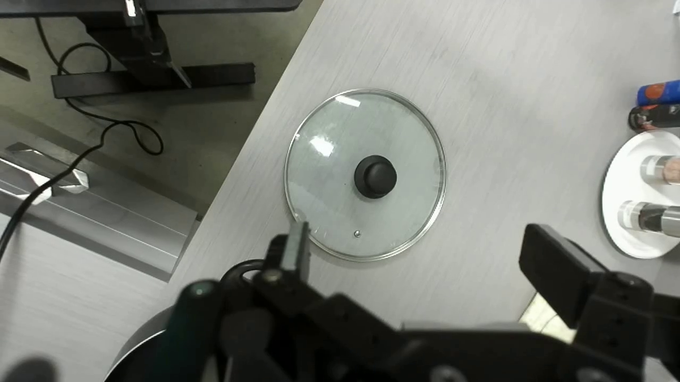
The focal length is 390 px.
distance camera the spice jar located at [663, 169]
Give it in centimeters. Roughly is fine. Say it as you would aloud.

Sixty-five centimetres

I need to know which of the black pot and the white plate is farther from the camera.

The white plate

